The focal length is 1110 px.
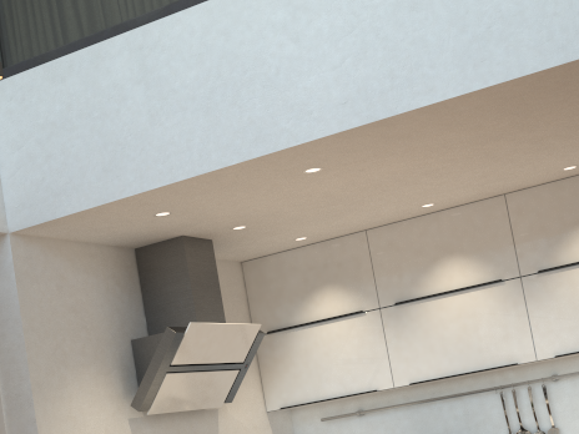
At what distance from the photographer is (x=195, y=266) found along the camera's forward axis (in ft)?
19.1

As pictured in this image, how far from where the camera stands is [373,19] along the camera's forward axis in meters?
4.32

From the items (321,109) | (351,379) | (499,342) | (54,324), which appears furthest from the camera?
(351,379)

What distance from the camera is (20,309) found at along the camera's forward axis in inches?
197

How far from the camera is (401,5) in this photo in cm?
428

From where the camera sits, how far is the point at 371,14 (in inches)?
170

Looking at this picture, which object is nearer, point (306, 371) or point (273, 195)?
point (273, 195)

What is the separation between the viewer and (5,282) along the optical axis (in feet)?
16.6

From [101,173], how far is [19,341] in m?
0.86

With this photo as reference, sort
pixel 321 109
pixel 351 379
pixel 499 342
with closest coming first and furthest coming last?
pixel 321 109, pixel 499 342, pixel 351 379

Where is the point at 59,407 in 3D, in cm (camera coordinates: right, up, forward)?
(-106, -88, 507)

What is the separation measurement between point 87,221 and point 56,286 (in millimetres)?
396

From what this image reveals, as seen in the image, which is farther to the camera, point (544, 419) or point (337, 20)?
point (544, 419)

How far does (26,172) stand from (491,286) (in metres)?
2.61

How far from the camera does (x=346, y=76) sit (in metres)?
4.36

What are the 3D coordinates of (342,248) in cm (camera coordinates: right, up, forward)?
(32, -19, 659)

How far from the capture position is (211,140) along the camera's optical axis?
15.2 feet

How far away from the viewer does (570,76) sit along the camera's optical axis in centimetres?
413

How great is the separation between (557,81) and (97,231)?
2.33 meters

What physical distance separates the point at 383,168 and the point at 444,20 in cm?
104

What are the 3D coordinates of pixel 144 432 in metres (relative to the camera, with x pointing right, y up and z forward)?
(-0.74, -1.10, 5.59)

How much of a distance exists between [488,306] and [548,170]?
2.86 ft

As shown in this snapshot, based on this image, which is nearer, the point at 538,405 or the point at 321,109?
the point at 321,109
